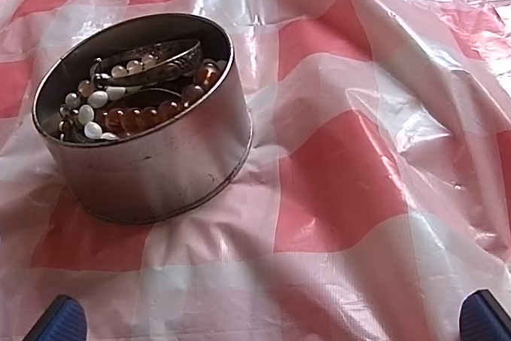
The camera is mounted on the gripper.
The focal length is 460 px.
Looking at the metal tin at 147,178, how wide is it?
8.4 cm.

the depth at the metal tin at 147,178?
18.1 cm.

